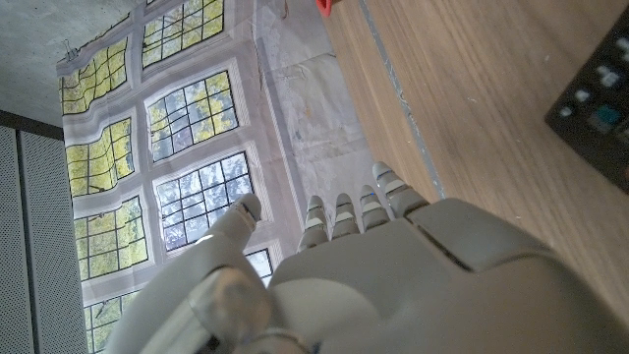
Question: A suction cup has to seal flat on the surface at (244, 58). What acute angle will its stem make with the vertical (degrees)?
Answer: 90°

